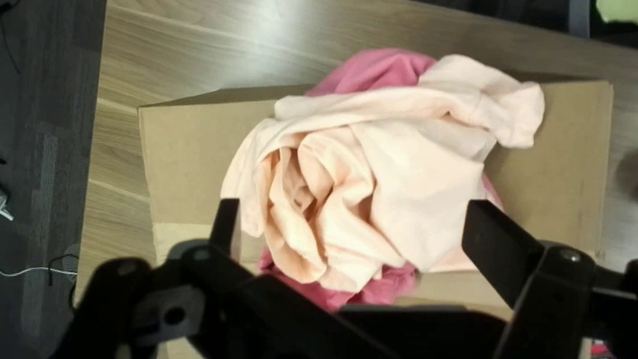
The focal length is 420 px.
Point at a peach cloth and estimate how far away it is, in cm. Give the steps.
Pixel: (421, 176)
Edges: (368, 91), (413, 265)
Size in pixels = √((413 - 368)² + (265 - 91)²) = 180 px
Real size ≈ 15.1 cm
Depth = focal length × real size / size in pixels = 420 × 15.1 / 180 = 35.2 cm
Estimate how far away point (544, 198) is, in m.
0.382
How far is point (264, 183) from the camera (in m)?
0.357
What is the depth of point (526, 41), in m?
0.589
